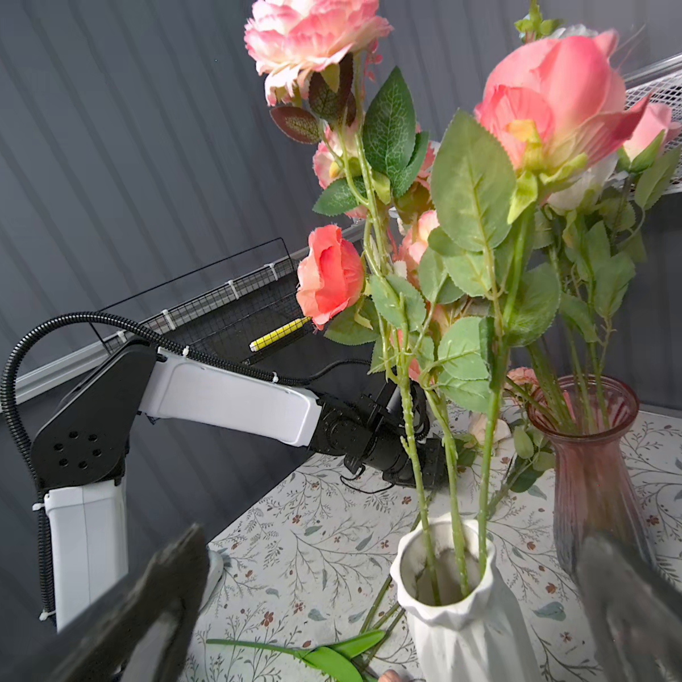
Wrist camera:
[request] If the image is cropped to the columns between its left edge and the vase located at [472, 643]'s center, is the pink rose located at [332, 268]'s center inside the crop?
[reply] yes
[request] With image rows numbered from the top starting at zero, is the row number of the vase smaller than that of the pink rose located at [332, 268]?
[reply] no
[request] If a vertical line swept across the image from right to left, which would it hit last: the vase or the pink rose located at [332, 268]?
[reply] the pink rose
